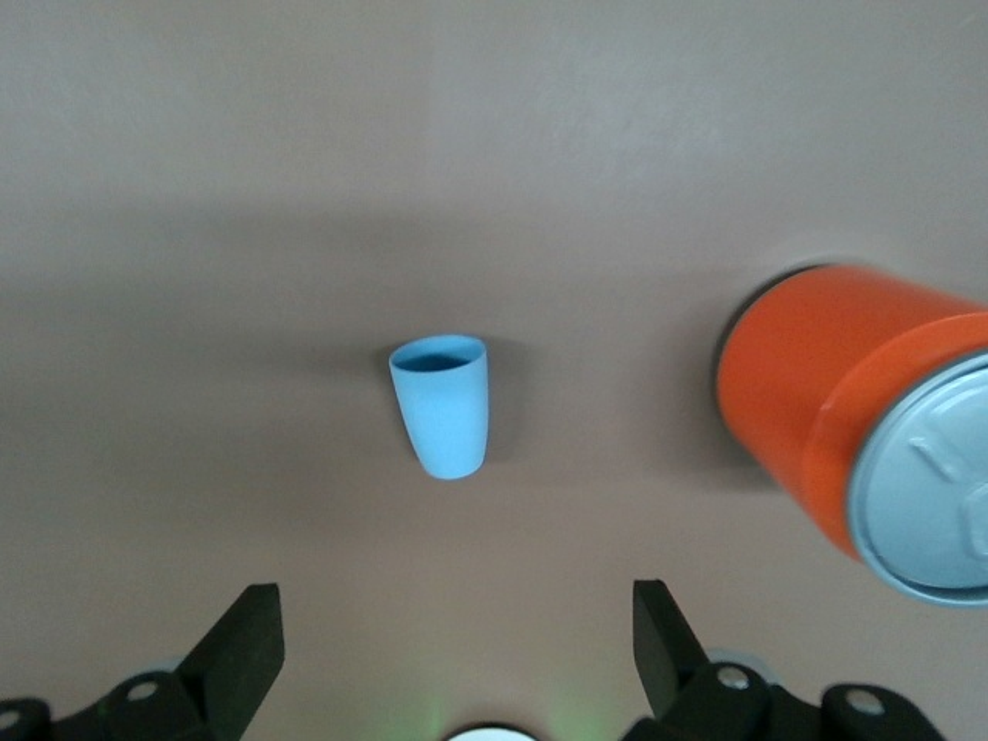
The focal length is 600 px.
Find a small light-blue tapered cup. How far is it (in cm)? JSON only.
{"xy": [442, 406], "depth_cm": 46.7}
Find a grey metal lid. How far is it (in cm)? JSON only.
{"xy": [874, 450], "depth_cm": 32.5}
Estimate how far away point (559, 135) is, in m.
0.46
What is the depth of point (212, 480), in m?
0.56
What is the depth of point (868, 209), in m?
0.47
